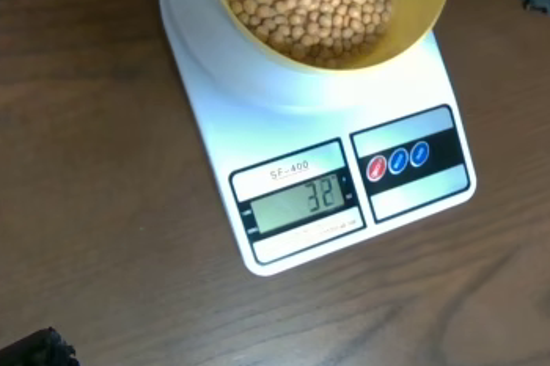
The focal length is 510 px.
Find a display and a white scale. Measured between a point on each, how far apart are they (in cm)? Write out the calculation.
Display: pixel (313, 197), depth: about 29.2 cm
White scale: pixel (338, 150), depth: about 29.4 cm
Difference across the image: about 3.1 cm
Depth difference = 29.4 - 29.2 = 0.2 cm
Straight-line distance = sqrt(difference across the image^2 + depth difference^2) = sqrt(3.1^2 + 0.2^2) = 3.1 cm
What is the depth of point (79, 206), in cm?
28.0
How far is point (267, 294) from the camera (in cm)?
30.0
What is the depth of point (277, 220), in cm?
28.7
